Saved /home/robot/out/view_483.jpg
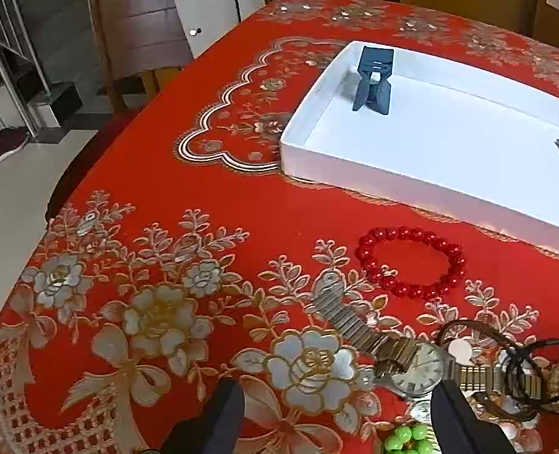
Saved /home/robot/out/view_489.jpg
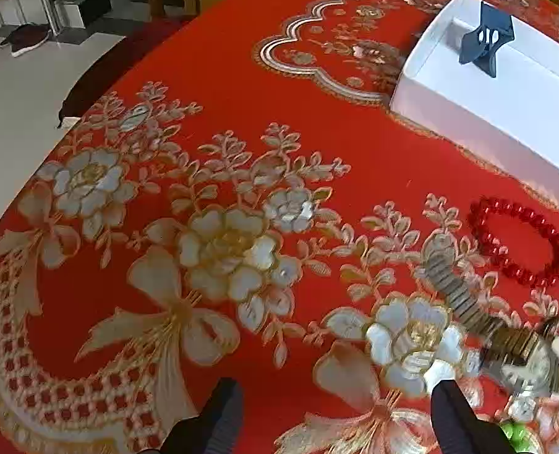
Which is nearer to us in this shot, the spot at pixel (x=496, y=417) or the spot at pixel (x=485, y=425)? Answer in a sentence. The closer one is the spot at pixel (x=485, y=425).
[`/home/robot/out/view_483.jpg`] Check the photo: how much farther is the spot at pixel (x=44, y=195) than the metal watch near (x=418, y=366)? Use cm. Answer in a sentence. It's 134.8 cm deeper.
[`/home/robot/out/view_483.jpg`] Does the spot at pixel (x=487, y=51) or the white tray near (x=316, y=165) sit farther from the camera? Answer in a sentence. The spot at pixel (x=487, y=51) is further.
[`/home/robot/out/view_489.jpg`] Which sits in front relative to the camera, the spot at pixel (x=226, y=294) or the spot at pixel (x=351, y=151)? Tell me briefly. The spot at pixel (x=226, y=294), I think.
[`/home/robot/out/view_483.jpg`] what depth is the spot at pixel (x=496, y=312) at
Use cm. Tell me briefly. 21.1 cm, roughly.
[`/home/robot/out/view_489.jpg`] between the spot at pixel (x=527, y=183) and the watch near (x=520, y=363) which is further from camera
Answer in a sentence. It would be the spot at pixel (x=527, y=183).
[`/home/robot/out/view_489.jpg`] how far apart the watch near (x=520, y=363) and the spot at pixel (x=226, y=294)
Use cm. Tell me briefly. ~14.4 cm
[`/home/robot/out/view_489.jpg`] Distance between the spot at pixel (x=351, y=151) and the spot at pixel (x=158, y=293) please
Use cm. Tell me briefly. Looks like 13.4 cm.
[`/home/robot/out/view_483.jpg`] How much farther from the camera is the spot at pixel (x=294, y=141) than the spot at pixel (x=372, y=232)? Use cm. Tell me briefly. 4.1 cm, approximately.
